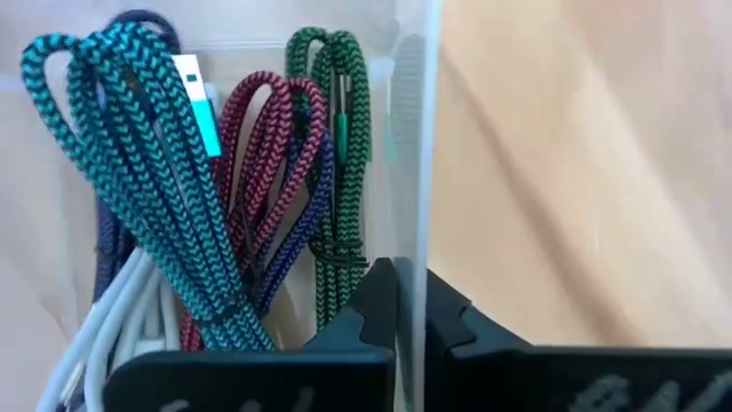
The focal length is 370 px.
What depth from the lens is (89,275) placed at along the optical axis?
5.68 inches

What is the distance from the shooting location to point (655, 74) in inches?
5.69

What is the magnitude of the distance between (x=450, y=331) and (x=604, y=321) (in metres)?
0.12

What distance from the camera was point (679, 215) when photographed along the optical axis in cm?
15.0

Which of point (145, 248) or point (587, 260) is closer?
point (145, 248)

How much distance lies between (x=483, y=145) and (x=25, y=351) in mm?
198

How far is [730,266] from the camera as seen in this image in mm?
153

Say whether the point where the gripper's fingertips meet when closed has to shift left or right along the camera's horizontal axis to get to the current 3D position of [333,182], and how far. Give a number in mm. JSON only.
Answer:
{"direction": "left", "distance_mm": 21}

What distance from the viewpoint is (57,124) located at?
0.299 feet

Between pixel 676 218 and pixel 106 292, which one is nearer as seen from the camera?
pixel 106 292

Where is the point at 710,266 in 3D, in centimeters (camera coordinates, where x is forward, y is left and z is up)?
(15.3, -14.4, -2.4)

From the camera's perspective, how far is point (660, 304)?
15.3 cm

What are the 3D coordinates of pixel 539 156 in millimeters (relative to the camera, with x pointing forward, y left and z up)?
(146, -69, 21)

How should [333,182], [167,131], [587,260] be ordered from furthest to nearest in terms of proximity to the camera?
[587,260], [333,182], [167,131]

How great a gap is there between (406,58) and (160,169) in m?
0.09

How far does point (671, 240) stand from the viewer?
15.1cm

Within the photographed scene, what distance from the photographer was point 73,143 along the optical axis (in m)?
0.09

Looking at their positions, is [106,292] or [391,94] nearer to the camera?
[106,292]

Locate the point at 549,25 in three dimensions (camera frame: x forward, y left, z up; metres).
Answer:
(0.141, -0.071, 0.070)

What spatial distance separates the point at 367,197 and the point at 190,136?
68 mm

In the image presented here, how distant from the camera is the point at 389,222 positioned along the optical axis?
145 mm

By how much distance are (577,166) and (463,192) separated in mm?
47

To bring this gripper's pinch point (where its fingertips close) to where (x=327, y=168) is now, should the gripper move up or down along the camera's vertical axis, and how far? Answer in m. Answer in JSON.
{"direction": "up", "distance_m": 0.032}

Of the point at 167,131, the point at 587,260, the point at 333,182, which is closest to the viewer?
the point at 167,131

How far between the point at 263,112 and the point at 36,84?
0.06m

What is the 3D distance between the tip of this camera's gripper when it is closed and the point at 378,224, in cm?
4.0

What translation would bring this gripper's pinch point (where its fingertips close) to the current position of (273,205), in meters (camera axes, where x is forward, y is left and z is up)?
(0.014, 0.041, 0.019)
